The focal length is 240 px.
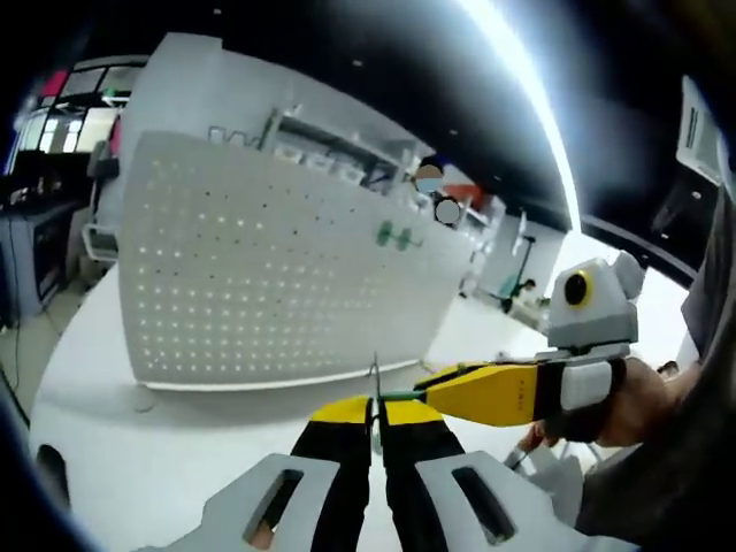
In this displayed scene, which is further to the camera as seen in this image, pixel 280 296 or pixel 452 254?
pixel 452 254

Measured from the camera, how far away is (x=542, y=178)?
288.8 centimetres

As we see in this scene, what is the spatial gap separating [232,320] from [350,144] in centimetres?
250.7

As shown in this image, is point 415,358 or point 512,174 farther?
point 512,174

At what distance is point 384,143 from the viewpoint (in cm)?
295.1

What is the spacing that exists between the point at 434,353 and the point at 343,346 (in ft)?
1.334

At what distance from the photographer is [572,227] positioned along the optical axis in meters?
3.660

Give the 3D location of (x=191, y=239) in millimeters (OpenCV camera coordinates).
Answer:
(-218, -50, 235)

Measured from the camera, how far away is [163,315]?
0.239m

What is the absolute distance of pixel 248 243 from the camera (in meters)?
0.285

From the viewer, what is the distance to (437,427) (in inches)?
2.83

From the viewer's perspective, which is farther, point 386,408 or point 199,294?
point 199,294

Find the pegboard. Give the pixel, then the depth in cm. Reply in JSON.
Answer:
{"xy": [265, 276], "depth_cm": 31.6}

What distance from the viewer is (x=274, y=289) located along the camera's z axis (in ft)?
1.089

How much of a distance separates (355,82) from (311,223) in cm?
291.2

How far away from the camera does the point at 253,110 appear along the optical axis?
1.946 m

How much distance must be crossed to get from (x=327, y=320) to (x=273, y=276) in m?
0.131

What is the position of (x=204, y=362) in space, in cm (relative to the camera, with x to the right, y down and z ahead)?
(-25.9, 12.7, 29.9)
